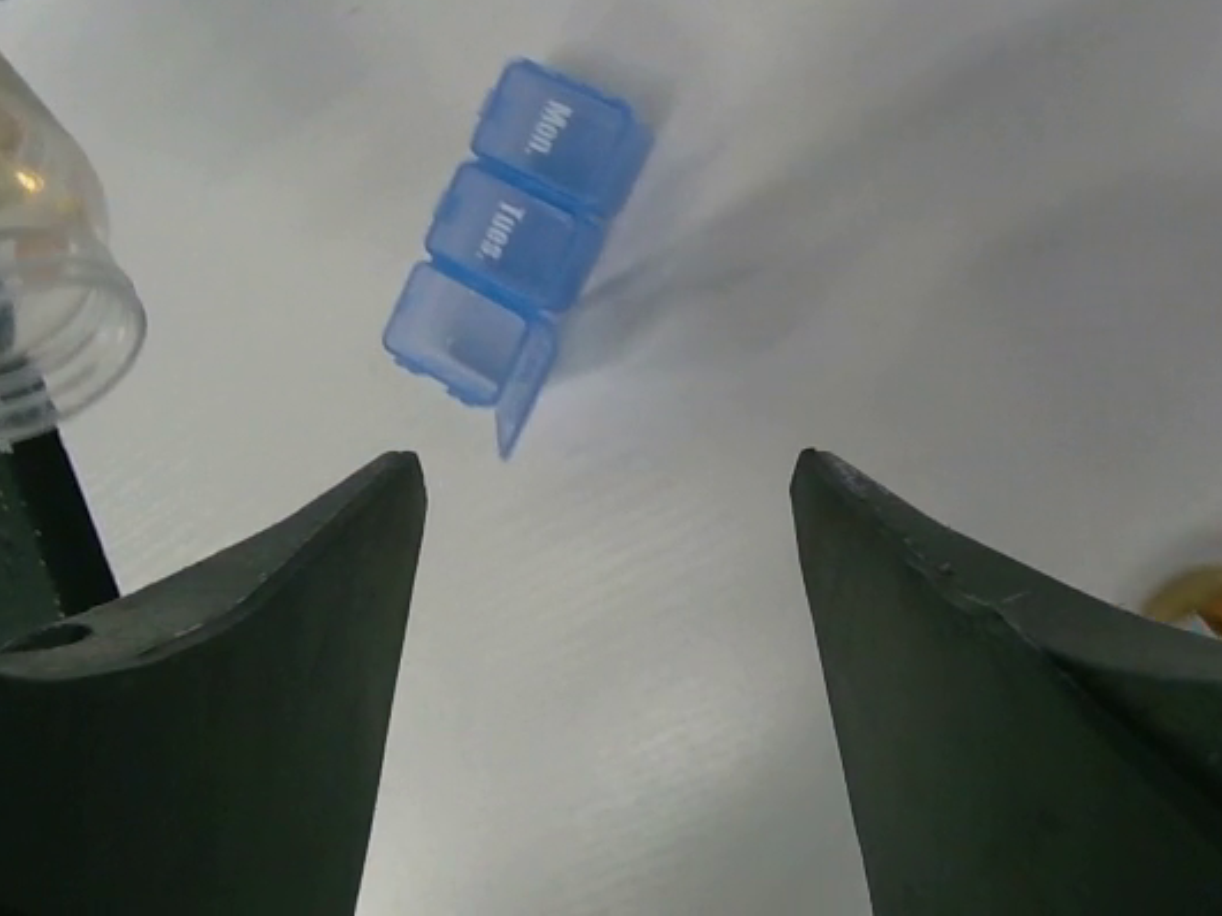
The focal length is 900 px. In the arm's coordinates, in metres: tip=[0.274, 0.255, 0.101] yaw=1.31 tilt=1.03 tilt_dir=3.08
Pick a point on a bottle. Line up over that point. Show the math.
Bottle: at (8, 318)
Going straight down, the gripper lands at: (716, 469)
Offset right in the picture ≈ -0.077 m
Offset up in the picture ≈ 0.023 m
Picture right, in the arm's axes = (cos(yaw), sin(yaw)) = (cos(1.31), sin(1.31)) = (0.258, 0.966)
Picture up, in the arm's axes = (-sin(yaw), cos(yaw)) = (-0.966, 0.258)
Move = offset right × picture right + offset up × picture up = -0.077 × (0.258, 0.966) + 0.023 × (-0.966, 0.258) = (-0.042, -0.068) m
New position = tip + move = (0.274, 0.255) + (-0.042, -0.068) = (0.232, 0.187) m
Distance to move = √((-0.042)² + (-0.068)²) = 0.080 m
Lined up before moving (within 0.02 m)? 0.080 ≥ 0.02, so no
